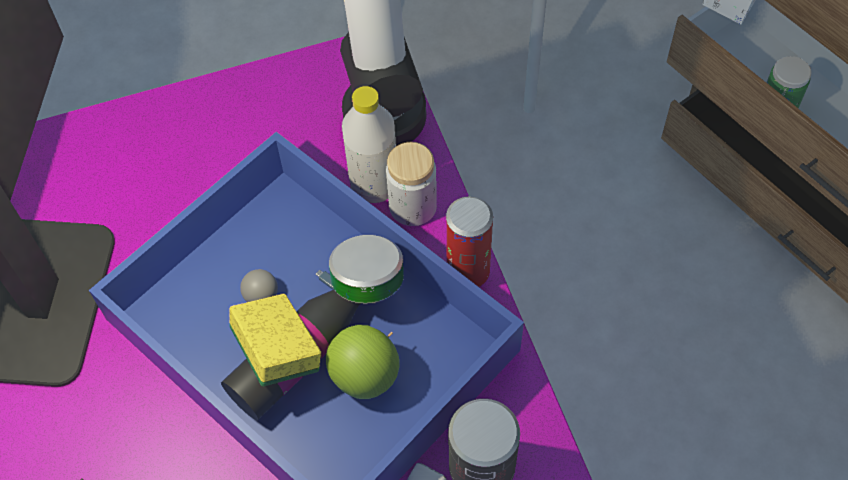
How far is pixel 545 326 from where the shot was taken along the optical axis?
2.369 meters

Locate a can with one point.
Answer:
(483, 441)

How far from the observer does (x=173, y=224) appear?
1337 millimetres

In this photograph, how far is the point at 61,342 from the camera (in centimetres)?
133.3

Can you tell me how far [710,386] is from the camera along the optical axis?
2.293 meters

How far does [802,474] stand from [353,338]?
130.0 centimetres

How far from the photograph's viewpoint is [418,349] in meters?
1.326

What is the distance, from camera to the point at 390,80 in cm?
136.6

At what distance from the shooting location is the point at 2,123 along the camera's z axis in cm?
125.3

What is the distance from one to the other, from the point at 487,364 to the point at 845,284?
4.422 ft

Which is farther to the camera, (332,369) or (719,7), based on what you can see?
(719,7)

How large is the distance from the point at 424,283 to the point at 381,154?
165 mm

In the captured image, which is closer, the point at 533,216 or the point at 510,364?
the point at 510,364

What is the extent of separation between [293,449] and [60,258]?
0.391 metres

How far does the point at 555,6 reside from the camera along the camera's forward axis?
2.823 m

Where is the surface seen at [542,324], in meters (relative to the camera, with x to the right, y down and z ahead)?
(0.250, 0.178, 2.372)

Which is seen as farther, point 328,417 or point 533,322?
point 533,322

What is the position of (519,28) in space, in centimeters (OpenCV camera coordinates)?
(23.7, -52.5, 278.8)
